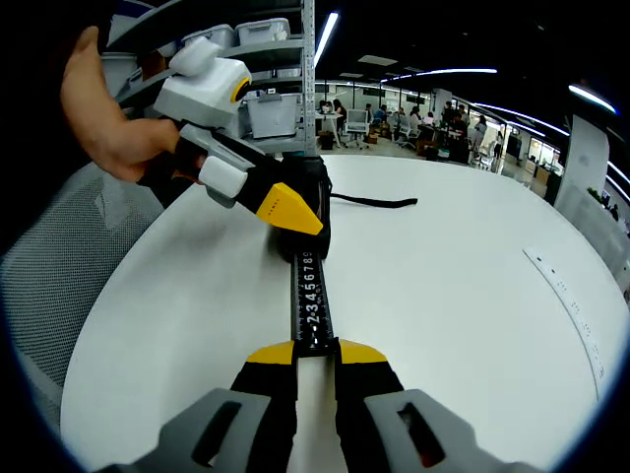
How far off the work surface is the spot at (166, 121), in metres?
0.140
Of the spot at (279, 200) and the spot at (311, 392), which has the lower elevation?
spot at (311, 392)
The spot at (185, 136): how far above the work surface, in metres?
0.123
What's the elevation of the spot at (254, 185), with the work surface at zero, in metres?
0.079
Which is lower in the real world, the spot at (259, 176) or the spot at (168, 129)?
spot at (259, 176)
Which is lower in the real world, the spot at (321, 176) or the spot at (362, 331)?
spot at (362, 331)
